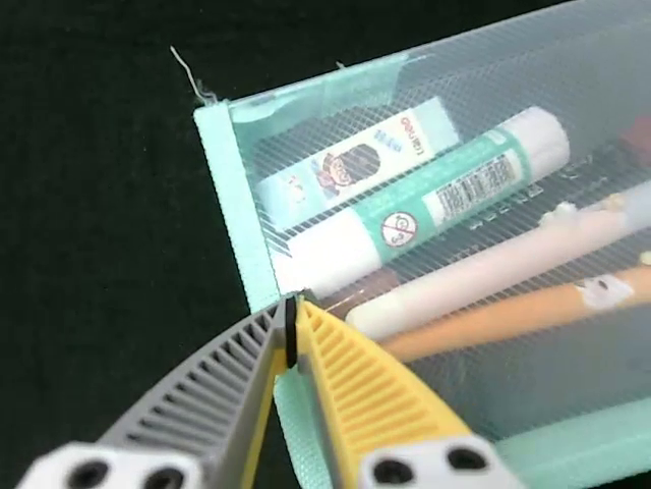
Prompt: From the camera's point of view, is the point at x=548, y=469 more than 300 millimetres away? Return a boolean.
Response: False

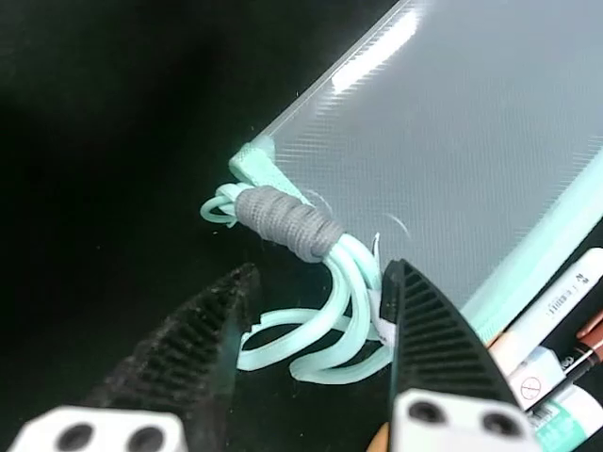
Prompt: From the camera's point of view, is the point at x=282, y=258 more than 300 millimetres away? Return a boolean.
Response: False

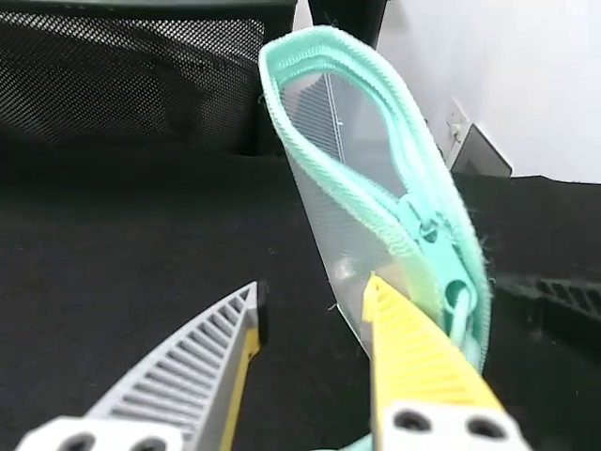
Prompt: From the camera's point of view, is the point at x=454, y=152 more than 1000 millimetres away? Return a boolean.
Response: True

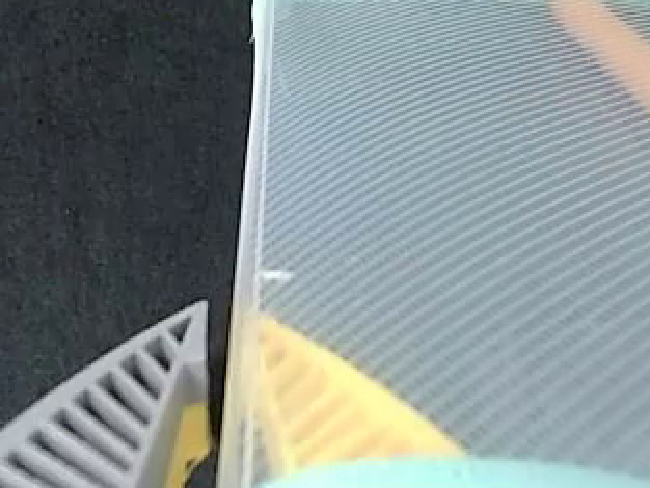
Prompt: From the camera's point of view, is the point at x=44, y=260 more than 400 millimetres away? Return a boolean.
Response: False

